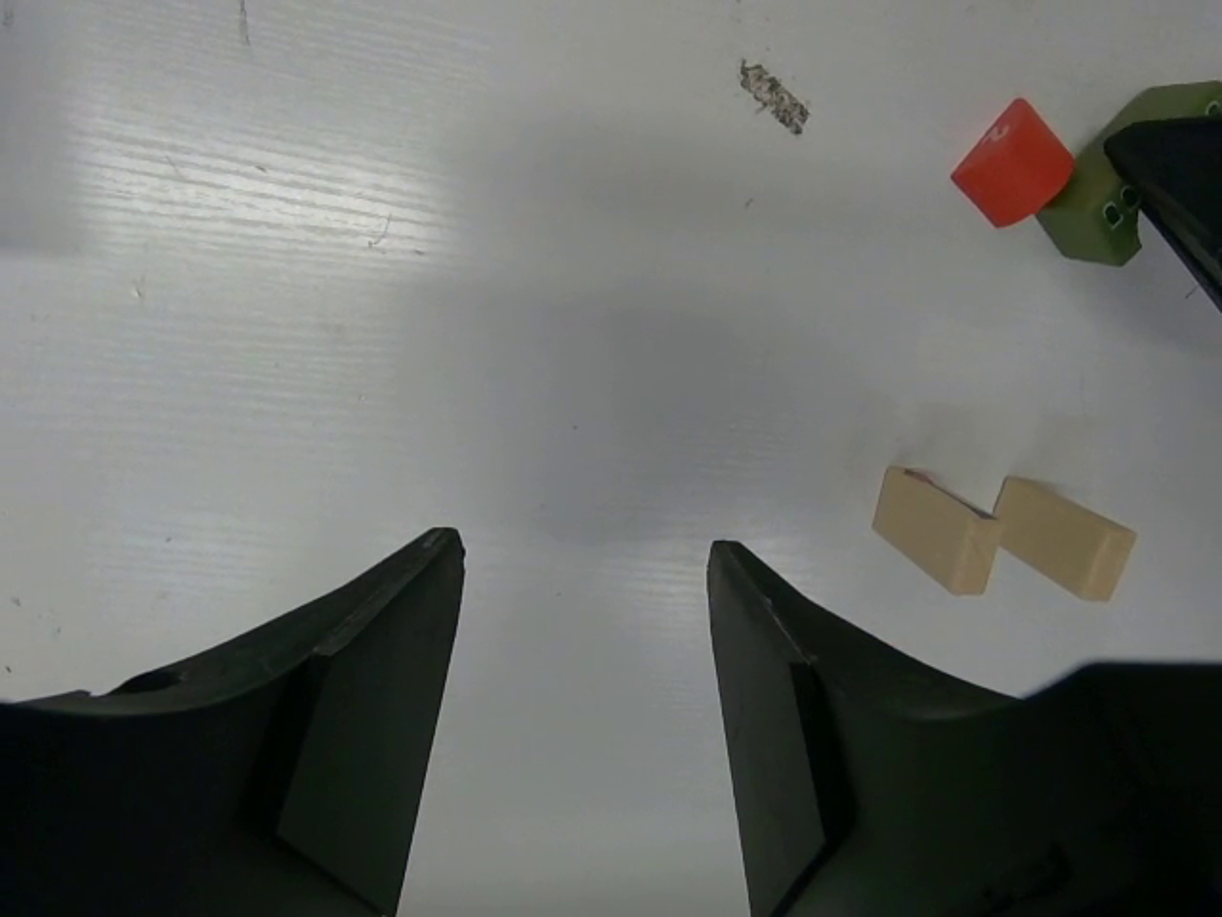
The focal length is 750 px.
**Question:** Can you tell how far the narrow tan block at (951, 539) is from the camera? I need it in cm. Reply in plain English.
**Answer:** The estimated depth of the narrow tan block at (951, 539) from the camera is 27.3cm.

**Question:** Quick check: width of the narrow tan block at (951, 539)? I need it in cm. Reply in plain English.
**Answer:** The breadth of the narrow tan block at (951, 539) is about 2.9cm.

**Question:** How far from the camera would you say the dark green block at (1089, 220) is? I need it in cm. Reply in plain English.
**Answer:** In camera coordinates, the dark green block at (1089, 220) has a depth of 26.8cm.

